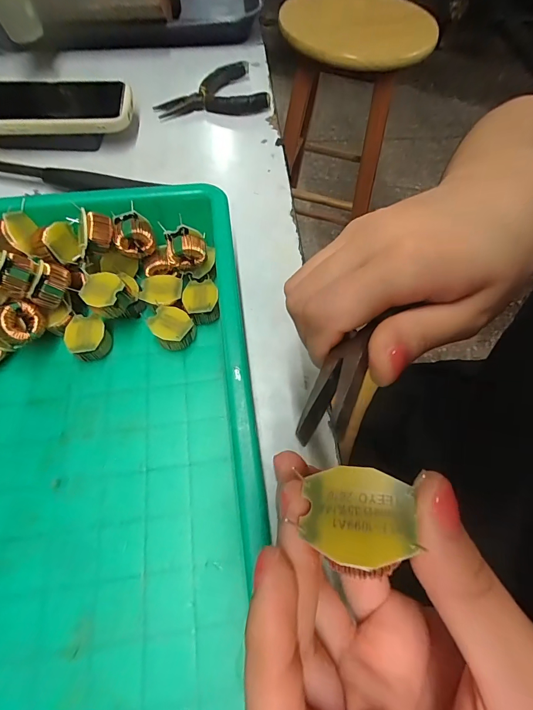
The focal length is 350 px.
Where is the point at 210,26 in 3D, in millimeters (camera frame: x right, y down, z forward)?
(-73, -429, 453)

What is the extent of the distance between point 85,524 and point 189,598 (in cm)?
7.3

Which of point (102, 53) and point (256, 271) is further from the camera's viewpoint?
point (102, 53)

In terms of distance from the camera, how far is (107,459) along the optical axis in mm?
217

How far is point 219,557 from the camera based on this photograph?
193mm

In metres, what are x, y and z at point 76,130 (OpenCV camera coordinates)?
(-0.186, -0.220, 0.340)

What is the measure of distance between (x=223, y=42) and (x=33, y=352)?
0.492 m

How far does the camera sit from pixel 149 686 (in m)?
0.169

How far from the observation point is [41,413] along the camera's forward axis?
0.231 m

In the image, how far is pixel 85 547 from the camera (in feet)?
0.636

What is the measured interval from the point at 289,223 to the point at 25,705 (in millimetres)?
353

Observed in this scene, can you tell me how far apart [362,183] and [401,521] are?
0.880m

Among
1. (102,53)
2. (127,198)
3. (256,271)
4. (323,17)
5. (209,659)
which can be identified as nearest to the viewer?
(209,659)

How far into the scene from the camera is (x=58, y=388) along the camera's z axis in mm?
238

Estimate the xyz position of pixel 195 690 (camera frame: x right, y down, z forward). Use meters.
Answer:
(-0.034, 0.162, 0.167)

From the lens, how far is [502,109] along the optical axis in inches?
10.09

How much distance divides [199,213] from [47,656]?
0.275m

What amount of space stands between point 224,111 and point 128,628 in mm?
472

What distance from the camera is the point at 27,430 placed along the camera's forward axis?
0.737 feet

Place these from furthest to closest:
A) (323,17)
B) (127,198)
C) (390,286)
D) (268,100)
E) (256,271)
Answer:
(323,17) > (268,100) > (256,271) > (127,198) > (390,286)

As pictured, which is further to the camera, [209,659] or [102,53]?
[102,53]

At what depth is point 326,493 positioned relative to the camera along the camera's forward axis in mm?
99

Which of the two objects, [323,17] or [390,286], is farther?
[323,17]
